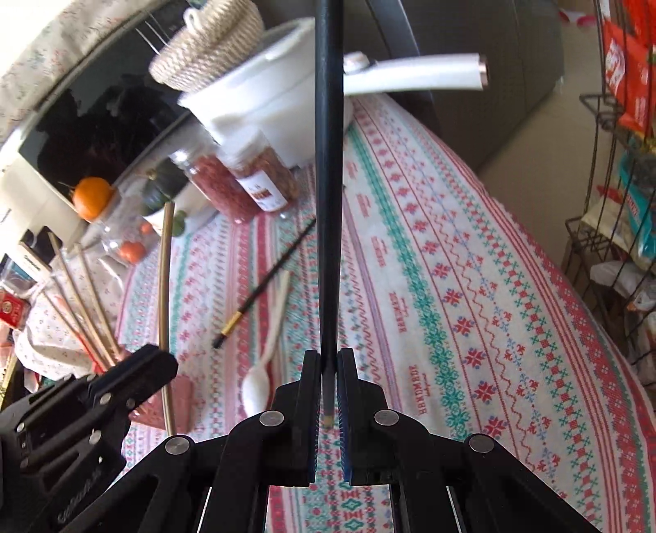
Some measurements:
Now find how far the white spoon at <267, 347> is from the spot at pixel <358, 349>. approximately 9.6 cm
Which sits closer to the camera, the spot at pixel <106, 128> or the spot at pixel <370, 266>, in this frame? the spot at pixel <370, 266>
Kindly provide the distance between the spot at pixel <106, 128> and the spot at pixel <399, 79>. approximately 54.6 cm
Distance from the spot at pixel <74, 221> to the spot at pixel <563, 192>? approximately 121.6 cm
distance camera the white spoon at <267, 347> approximately 29.4 cm
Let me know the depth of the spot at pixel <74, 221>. approximately 53.6 cm
